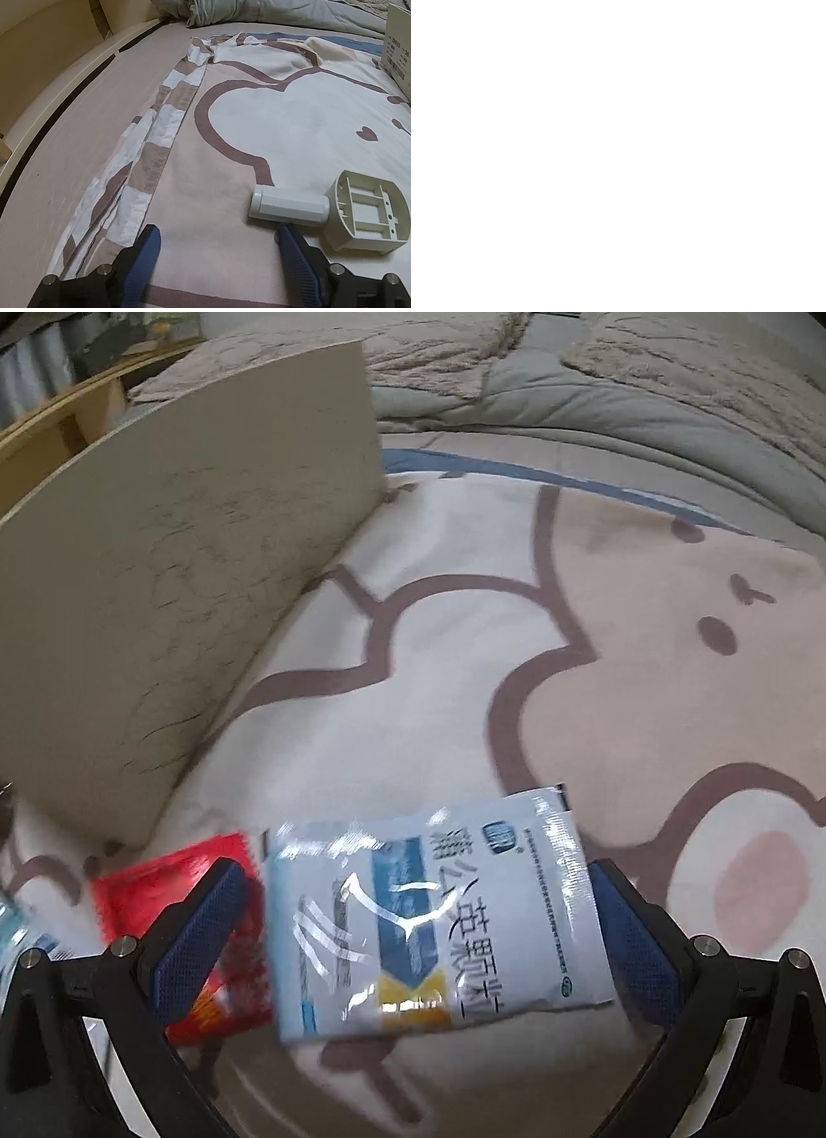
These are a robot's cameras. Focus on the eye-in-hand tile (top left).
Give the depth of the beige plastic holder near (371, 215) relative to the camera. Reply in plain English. Close to 0.104m.
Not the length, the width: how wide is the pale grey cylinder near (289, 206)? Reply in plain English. I'd say 0.018m.
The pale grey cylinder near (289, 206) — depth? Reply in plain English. About 0.106m from the camera.
